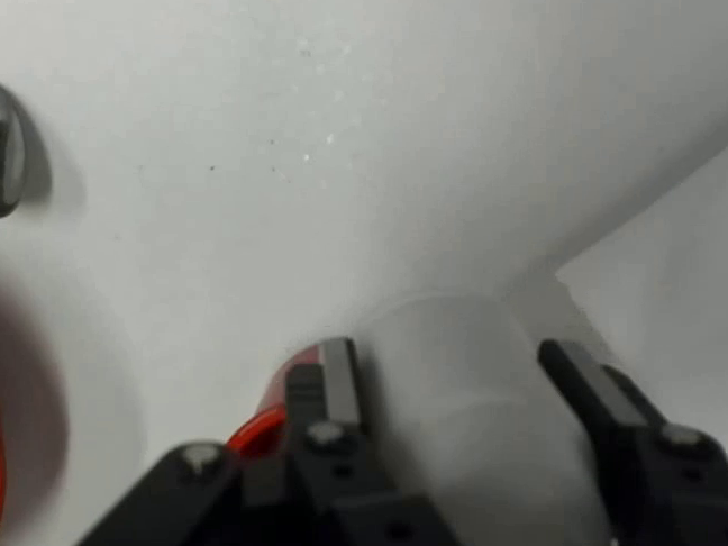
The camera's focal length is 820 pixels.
<question>Depth to point (363,458), please. Use a full sentence.</question>
<answer>Point (363,458) appears at a camera distance of 121 mm.</answer>
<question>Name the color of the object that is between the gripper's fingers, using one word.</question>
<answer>White</answer>
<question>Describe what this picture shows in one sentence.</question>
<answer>A black robotic gripper has its two fingers on either side of a blurry whitish rounded object above a pale surface, with parts of red objects nearby.</answer>
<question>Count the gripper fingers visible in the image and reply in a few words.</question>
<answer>Two fingers</answer>
